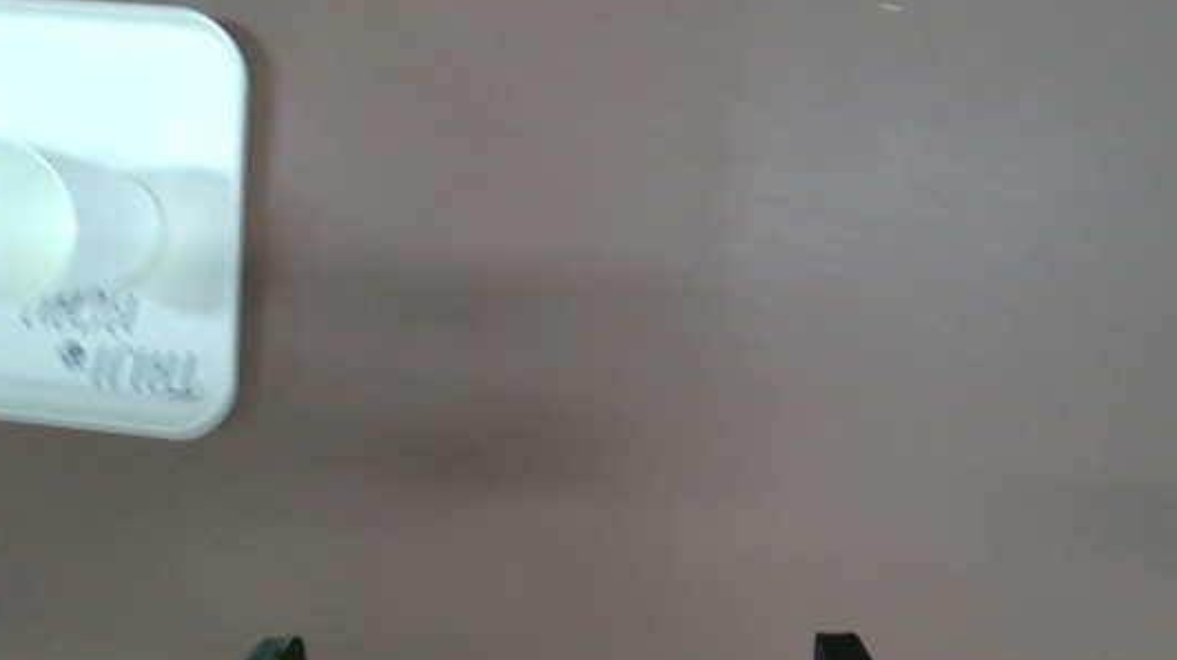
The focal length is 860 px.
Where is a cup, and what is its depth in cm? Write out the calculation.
Pixel: (5, 218)
Opposite edges: (35, 151), (35, 295)
Apparent size = 295 - 151 = 144 px
Physical size: about 6.5 cm
Distance = focal length * physical size / apparent size = 860 * 6.5 / 144 = 38.8 cm
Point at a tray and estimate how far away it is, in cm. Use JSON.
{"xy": [145, 87], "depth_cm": 44.2}
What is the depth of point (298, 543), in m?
0.468
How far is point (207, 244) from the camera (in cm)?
44.9
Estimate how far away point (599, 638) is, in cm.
45.9
